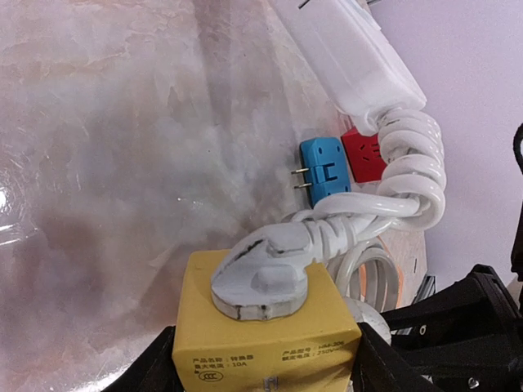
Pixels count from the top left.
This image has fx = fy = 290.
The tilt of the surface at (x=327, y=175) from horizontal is 4°.
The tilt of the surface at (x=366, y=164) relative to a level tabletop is 86°.
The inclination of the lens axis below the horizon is 44°.
